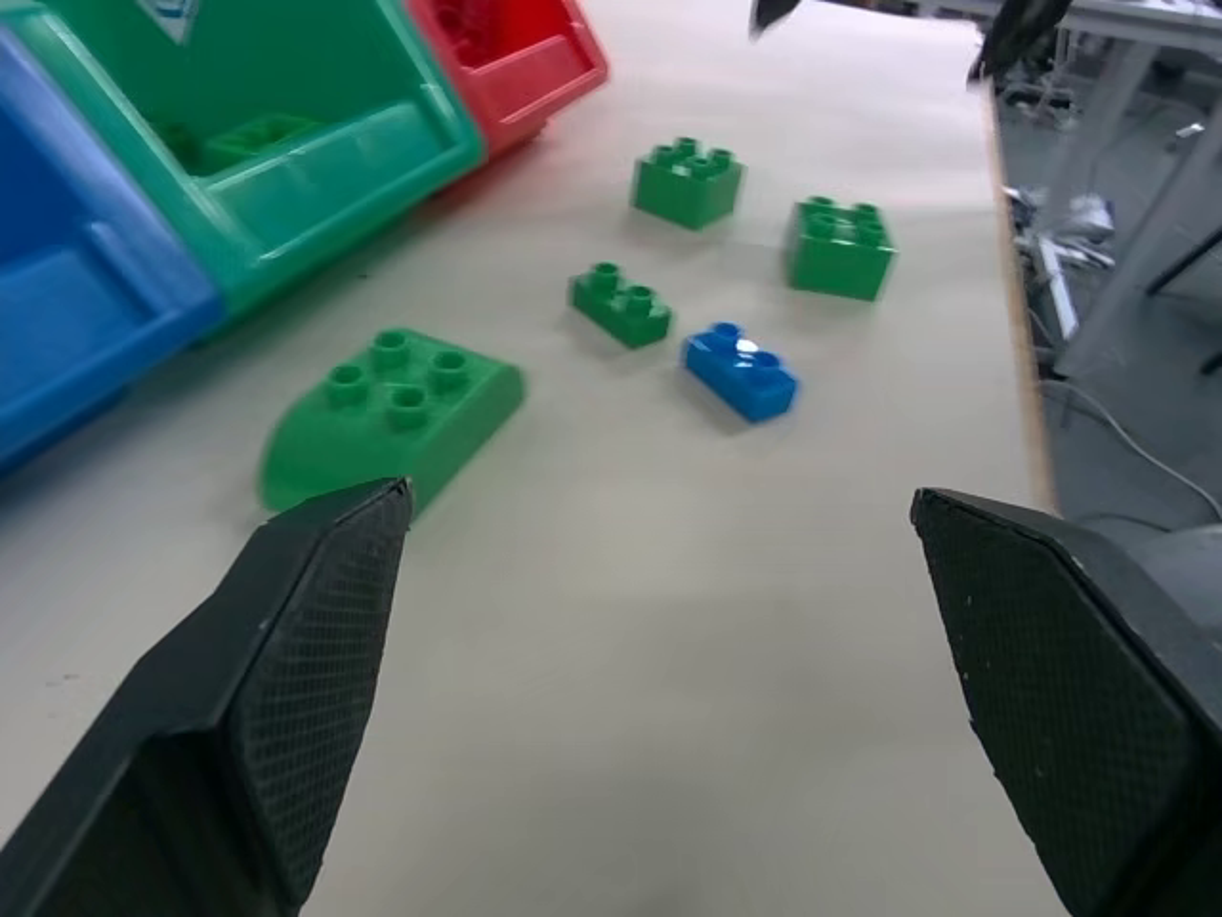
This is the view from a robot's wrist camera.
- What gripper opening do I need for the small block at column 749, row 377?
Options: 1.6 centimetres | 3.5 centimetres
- 1.6 centimetres
